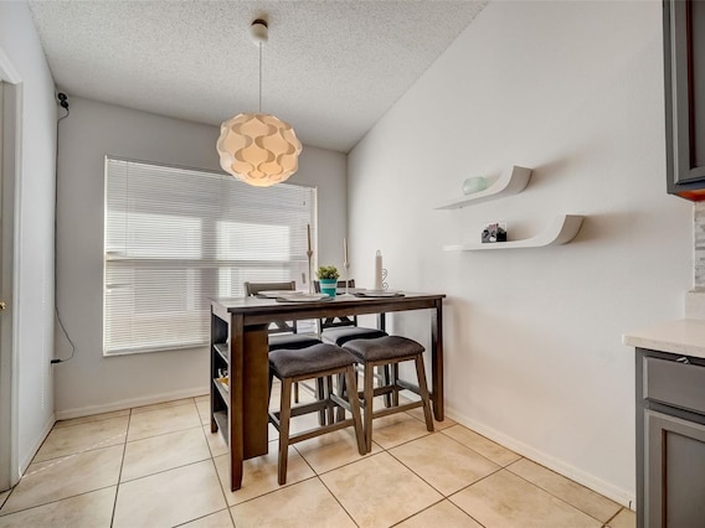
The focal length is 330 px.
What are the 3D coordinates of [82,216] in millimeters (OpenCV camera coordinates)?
(-2136, -377, 2508)

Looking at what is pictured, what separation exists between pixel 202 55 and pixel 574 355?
2992 mm

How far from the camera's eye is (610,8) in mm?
1658

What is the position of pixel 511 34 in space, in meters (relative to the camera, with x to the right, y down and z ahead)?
(0.99, -1.44, 2.11)

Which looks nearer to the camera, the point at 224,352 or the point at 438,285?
the point at 224,352

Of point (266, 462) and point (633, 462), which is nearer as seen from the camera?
point (633, 462)

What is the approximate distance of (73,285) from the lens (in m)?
2.47

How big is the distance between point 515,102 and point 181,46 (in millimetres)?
2209

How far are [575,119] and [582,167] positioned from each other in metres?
0.27

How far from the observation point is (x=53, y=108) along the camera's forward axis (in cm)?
234

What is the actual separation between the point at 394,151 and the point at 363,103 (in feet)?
1.74

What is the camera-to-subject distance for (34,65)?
6.25 feet

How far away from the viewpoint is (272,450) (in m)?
2.06

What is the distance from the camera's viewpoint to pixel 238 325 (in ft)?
5.49

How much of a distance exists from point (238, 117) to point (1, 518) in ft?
7.54

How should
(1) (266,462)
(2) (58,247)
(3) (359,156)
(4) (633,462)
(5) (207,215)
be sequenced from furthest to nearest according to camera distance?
(3) (359,156)
(5) (207,215)
(2) (58,247)
(1) (266,462)
(4) (633,462)

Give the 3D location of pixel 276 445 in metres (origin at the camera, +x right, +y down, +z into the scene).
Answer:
(-0.50, 1.18, 2.11)

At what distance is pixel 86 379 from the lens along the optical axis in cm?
250

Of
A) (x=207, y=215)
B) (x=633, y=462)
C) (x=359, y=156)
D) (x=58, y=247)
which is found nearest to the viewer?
(x=633, y=462)

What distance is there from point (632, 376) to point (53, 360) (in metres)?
3.61

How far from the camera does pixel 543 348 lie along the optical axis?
1951 millimetres

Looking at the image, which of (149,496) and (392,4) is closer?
(149,496)

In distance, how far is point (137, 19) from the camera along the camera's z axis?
1.95 metres
